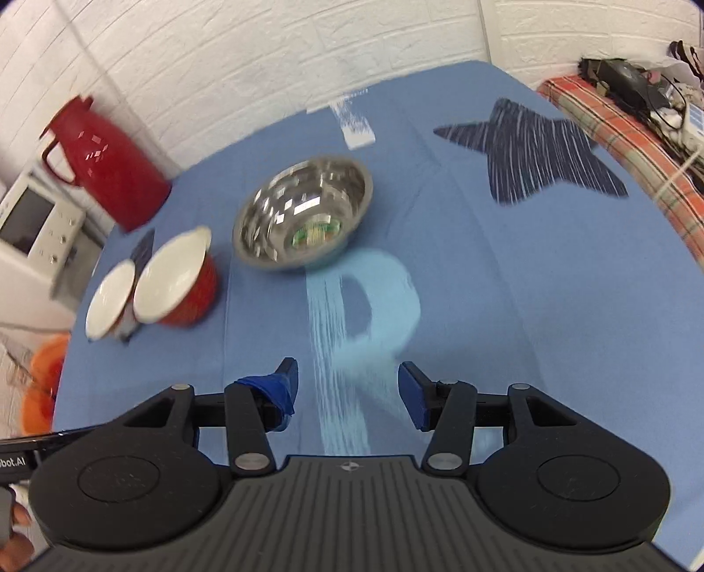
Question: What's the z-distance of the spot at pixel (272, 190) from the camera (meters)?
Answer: About 0.336 m

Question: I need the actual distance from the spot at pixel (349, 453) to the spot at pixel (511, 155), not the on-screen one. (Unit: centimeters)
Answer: About 33.0 cm

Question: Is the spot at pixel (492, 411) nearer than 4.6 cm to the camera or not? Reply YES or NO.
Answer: NO

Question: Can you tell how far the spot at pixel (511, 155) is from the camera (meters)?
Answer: About 0.309 m

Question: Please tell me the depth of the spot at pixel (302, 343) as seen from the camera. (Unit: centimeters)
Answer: About 27.0 cm

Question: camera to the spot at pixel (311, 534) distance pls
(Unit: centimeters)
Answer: About 3.9 cm

